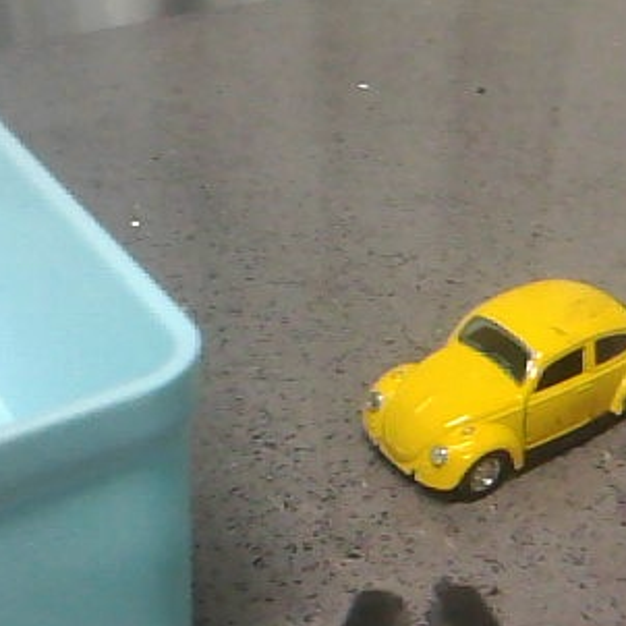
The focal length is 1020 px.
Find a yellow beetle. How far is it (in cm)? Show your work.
Position in the image: (550, 357)
Opposite edges: (479, 307), (547, 440)
Size in the image = √((547 - 479)² + (440 - 307)²) = 149 px
Real size ≈ 4.5 cm
Depth = focal length × real size / size in the image = 1020 × 4.5 / 149 = 30.8 cm
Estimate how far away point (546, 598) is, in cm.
27.4
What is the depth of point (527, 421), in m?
0.30
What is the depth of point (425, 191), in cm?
45.8
